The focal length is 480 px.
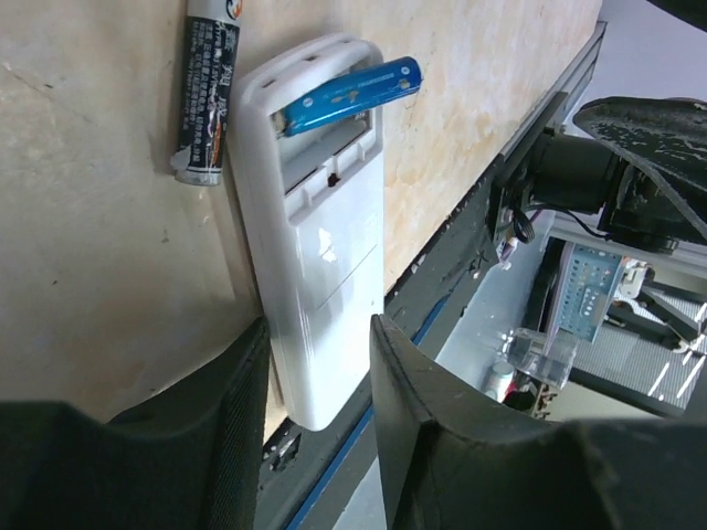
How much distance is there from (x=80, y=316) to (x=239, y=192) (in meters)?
0.046

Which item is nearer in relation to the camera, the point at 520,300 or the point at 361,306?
the point at 361,306

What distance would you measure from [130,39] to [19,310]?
0.053 meters

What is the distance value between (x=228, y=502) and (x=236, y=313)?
0.070 meters

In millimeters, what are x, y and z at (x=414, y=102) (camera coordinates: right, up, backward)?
(25, 68, -200)

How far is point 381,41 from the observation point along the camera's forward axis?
0.531ft

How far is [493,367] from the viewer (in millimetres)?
698

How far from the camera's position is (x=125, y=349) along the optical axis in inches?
4.19

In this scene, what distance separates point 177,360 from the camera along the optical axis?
12.3cm

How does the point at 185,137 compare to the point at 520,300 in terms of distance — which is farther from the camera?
the point at 520,300

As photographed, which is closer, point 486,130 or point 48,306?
point 48,306

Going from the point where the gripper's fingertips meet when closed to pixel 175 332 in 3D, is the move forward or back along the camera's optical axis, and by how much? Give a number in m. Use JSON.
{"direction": "back", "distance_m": 0.030}

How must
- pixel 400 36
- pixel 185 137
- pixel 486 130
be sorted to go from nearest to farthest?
pixel 185 137, pixel 400 36, pixel 486 130

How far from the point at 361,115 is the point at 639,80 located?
64.4 centimetres

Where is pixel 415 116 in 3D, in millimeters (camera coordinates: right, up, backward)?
(26, 64, -207)

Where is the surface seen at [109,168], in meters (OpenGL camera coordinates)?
(-0.047, 0.019, -0.089)

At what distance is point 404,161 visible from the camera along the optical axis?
8.32 inches

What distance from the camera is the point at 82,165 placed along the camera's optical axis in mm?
84

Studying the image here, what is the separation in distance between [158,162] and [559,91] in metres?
0.479

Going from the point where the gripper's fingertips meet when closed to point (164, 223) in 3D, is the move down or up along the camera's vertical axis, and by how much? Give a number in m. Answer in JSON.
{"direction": "up", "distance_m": 0.029}

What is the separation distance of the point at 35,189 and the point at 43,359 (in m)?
0.034

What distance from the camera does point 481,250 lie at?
0.379 meters

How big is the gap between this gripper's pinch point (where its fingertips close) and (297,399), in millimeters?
34

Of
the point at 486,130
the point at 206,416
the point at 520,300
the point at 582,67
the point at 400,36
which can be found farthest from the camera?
the point at 520,300

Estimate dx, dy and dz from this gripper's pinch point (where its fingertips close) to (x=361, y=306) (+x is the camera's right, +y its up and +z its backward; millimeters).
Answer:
(12, 4, -24)

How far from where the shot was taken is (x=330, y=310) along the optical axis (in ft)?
0.503

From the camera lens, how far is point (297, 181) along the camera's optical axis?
12.0cm
